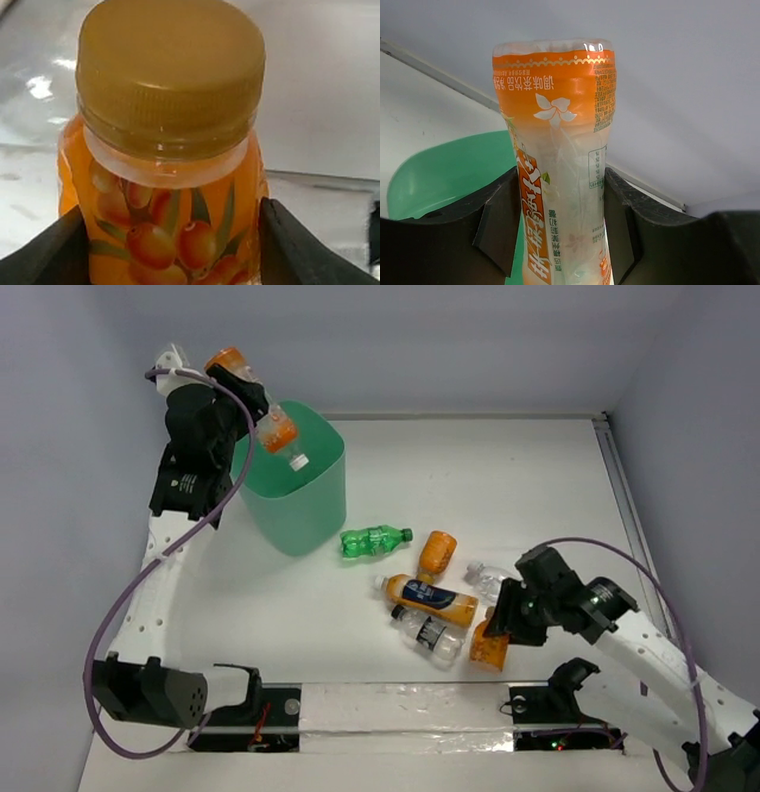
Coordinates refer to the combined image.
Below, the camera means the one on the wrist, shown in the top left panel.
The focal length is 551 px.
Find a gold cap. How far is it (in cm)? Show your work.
Pixel: (167, 68)
Edges: (77, 74), (262, 74)
Apparent span = 262 - 77 = 185 px
Real span ≈ 3.7 cm
Depth = focal length * real span / apparent span = 551 * 3.7 / 185 = 11.0 cm
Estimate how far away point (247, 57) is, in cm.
11.2
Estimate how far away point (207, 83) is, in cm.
10.3
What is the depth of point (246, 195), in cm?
12.9
